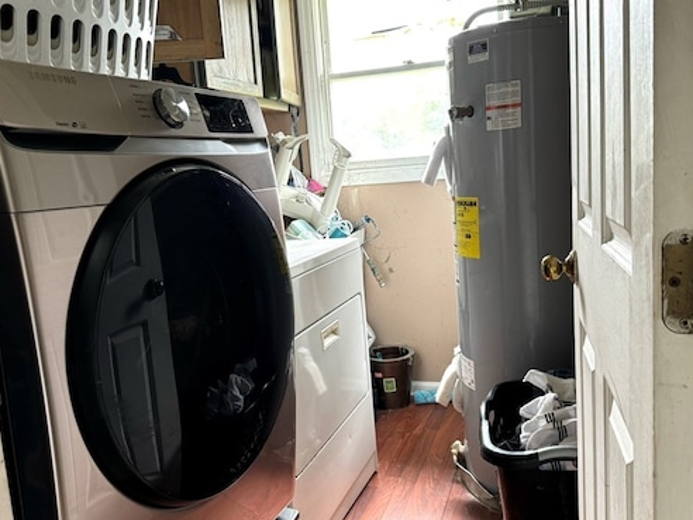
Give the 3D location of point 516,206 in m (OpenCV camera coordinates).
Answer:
(0.49, -0.16, 1.63)

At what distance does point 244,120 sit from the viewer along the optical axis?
3.83 feet

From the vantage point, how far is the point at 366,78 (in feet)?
8.82

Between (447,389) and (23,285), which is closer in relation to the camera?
(23,285)

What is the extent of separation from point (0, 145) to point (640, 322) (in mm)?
732

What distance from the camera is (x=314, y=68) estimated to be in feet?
8.79

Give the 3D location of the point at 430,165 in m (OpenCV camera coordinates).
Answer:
(0.31, -0.34, 2.05)

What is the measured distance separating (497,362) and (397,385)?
0.97 meters

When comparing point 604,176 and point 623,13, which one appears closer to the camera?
point 623,13

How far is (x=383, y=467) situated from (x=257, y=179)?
55.2 inches

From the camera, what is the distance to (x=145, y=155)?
2.90ft

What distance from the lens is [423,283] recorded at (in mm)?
2708

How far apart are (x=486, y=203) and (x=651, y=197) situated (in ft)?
4.08

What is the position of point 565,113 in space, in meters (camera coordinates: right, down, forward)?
(0.60, -0.40, 1.53)

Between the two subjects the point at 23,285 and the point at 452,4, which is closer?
the point at 23,285

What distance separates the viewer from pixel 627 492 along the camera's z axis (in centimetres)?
61

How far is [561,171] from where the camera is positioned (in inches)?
61.9

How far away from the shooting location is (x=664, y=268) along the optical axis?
17.6 inches

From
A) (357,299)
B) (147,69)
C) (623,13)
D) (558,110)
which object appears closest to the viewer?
(623,13)

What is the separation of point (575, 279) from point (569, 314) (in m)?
0.69

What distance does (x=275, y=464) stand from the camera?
3.93ft

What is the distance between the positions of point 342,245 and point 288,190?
1.81ft

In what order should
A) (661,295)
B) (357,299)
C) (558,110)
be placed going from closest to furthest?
(661,295)
(558,110)
(357,299)
